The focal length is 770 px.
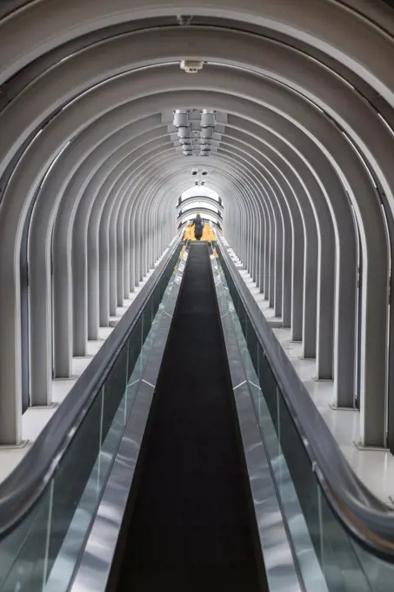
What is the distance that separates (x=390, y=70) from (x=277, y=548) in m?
3.50

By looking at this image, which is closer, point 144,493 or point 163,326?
point 144,493

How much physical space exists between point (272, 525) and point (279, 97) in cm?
417

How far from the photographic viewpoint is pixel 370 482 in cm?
658

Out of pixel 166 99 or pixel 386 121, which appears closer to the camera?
pixel 386 121

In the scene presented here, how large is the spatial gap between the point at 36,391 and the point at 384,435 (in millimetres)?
3836

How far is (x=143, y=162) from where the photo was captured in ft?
46.2

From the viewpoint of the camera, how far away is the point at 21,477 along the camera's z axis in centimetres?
559

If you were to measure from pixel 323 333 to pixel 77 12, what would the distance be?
19.9 feet

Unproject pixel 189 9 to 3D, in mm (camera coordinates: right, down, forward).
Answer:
(-51, -1866, 5035)

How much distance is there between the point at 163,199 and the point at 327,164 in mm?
19851

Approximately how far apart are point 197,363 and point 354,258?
480 cm

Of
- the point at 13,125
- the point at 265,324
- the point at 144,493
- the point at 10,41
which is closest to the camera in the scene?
the point at 10,41

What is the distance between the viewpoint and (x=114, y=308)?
14578 mm

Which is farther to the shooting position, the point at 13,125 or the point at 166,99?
the point at 166,99

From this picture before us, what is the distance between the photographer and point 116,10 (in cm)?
491

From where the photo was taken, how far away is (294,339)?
1269 cm

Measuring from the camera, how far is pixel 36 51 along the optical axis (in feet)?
16.4

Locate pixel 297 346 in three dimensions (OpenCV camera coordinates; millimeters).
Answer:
(1602, 801, 12391)

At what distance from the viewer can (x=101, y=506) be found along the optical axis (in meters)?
6.61

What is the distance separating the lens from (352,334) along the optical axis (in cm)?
898

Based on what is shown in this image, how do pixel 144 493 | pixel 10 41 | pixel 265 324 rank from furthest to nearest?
pixel 265 324 > pixel 144 493 > pixel 10 41

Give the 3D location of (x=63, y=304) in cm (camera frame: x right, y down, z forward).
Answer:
(-170, 11, 984)
